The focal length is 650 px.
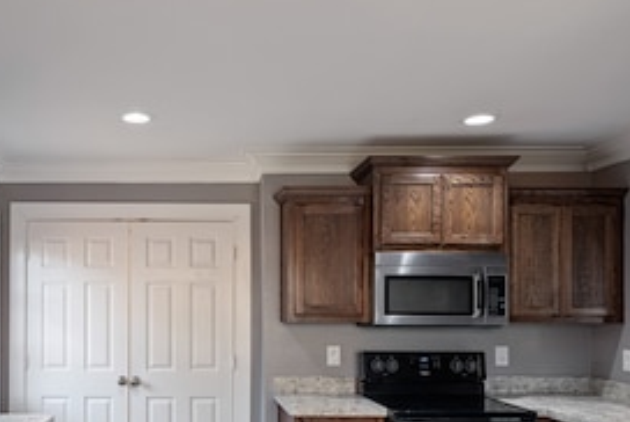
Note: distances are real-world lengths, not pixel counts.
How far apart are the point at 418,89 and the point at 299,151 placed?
3.85 ft

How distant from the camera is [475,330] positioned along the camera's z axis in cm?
428

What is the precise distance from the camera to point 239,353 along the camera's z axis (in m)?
4.32

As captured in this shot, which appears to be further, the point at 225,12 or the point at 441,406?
the point at 441,406

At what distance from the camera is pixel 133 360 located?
4199mm

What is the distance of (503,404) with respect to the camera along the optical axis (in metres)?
3.77

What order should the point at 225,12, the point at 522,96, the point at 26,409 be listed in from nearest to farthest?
the point at 225,12, the point at 522,96, the point at 26,409

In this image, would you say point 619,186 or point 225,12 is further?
point 619,186

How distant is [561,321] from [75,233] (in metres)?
3.10

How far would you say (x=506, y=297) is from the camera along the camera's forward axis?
404 cm

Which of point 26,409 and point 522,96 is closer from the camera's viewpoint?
point 522,96

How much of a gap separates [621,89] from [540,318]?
1.40 m

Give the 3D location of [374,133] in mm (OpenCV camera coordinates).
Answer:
(293, -405, 3888)

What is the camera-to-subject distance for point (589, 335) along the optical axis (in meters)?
4.44

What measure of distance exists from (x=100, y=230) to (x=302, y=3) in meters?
2.59

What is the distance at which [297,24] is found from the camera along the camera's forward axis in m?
2.41

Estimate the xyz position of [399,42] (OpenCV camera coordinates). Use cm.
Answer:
(28, -59, 263)

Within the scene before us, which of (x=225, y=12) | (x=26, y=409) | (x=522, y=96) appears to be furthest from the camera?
(x=26, y=409)

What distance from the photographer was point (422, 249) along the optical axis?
395cm

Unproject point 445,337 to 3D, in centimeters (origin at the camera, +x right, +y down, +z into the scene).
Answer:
(79, 81, 424)

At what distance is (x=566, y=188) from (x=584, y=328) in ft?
3.01

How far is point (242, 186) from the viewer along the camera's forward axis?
454 cm

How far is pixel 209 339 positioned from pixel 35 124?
1807mm
